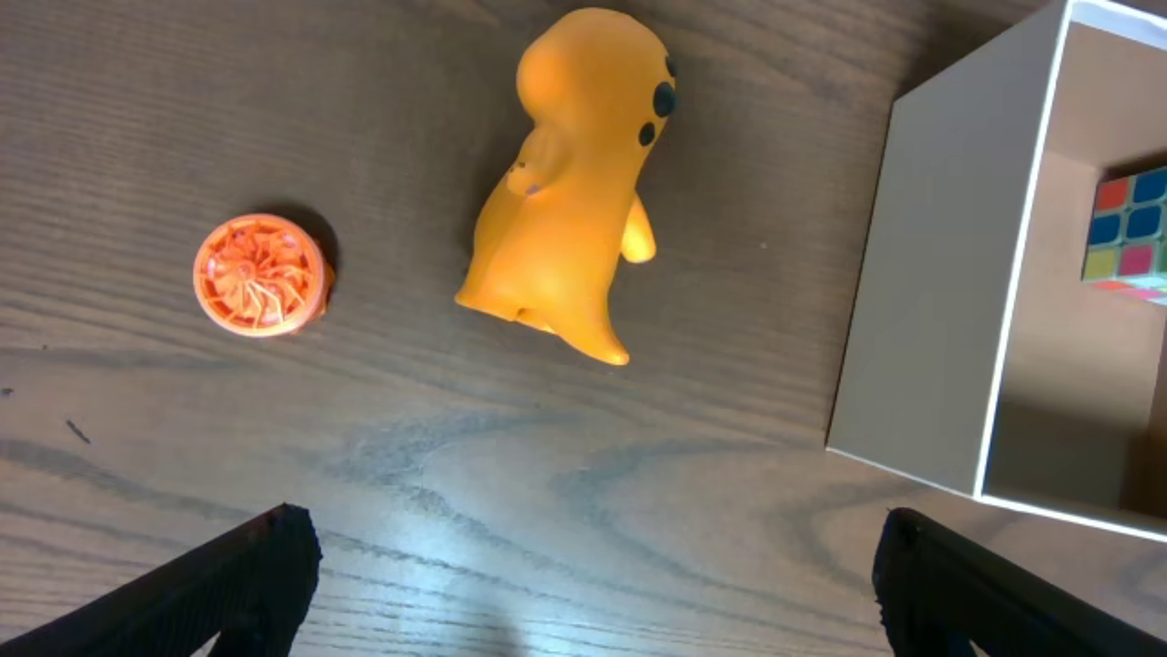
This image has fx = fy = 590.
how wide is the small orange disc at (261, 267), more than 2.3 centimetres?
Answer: Yes.
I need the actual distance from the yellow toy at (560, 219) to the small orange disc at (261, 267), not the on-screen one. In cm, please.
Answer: 13.0
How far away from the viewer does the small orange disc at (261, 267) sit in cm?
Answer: 24.6
